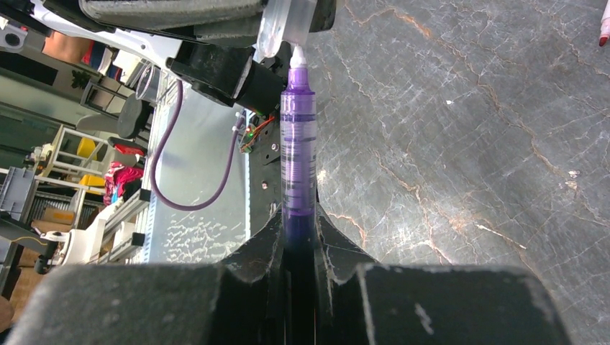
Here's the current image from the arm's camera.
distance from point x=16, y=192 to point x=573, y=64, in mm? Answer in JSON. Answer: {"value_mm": 3725}
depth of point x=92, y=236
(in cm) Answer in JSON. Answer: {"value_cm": 84.5}
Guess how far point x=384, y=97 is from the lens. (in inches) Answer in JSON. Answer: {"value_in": 12.7}
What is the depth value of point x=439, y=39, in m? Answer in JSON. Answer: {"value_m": 0.294}
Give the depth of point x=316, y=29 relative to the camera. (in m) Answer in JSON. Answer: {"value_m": 0.079}
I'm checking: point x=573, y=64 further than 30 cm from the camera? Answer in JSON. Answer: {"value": false}
